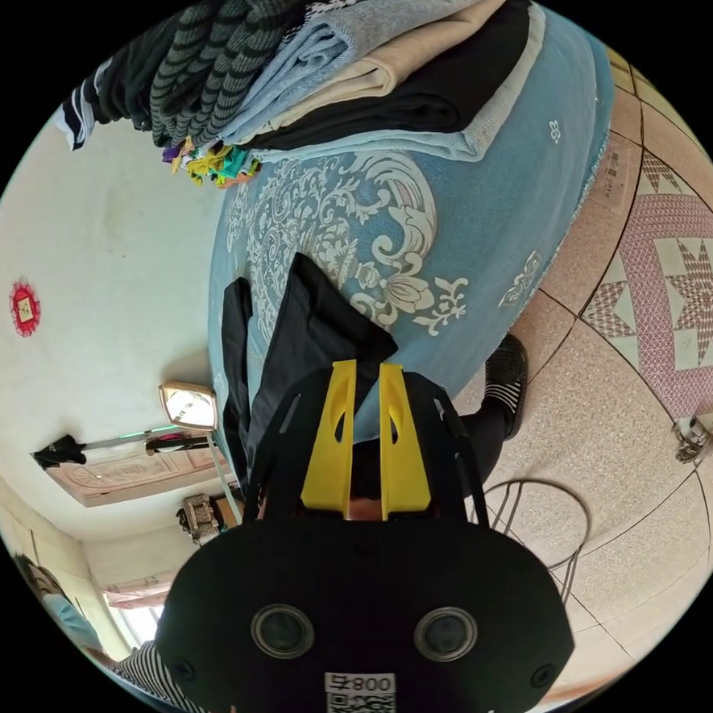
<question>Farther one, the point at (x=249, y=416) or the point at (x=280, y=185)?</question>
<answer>The point at (x=249, y=416)</answer>
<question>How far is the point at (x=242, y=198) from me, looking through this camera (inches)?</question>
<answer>About 22.0 inches</answer>
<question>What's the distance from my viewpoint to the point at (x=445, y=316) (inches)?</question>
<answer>About 8.1 inches</answer>
